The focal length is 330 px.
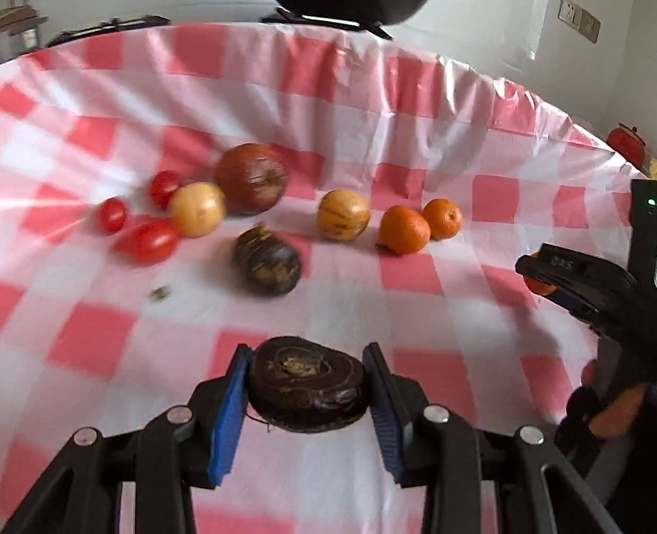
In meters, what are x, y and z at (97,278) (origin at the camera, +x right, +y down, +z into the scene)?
(-0.175, 0.008, 0.204)

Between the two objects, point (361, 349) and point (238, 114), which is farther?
point (238, 114)

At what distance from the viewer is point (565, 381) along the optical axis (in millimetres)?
211

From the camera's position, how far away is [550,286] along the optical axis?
24.0 cm

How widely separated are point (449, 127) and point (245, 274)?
0.763 ft

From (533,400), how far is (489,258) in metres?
0.16

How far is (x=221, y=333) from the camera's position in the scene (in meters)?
0.20

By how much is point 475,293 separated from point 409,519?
19.9cm

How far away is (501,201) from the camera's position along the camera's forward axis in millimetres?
321

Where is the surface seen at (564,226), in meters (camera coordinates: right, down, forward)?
(0.282, -0.049, 0.313)

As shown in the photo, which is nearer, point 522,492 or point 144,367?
point 522,492

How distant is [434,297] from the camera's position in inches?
10.16

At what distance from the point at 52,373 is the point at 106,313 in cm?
5.9

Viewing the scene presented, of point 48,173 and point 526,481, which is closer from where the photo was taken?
point 526,481

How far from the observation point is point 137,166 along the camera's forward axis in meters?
0.29

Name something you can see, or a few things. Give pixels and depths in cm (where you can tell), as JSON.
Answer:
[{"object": "red-and-white checked cloth", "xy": [44, 146], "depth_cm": 20.9}, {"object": "yellow fruit", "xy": [197, 208], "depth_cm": 23.5}, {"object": "red jar", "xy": [627, 140]}, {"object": "big reddish-brown fruit", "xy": [252, 177], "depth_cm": 25.9}]

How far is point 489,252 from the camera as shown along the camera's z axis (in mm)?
321

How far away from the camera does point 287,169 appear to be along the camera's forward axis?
290 mm
